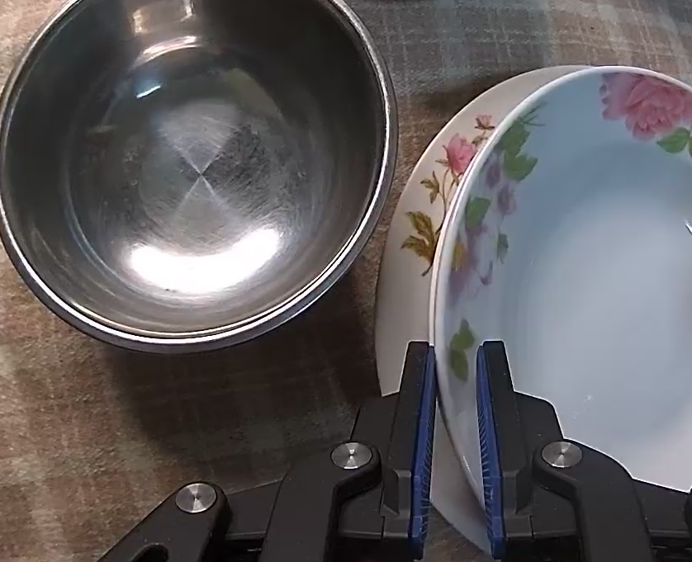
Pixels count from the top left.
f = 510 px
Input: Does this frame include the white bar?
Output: No
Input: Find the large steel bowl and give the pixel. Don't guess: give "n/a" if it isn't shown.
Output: (192, 155)
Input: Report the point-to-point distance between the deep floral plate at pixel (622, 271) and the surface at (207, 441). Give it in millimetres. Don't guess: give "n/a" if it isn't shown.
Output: 157 millimetres
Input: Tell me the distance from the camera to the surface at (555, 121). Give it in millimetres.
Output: 140 millimetres
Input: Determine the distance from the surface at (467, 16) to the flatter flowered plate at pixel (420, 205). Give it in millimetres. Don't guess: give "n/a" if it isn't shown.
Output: 102 millimetres
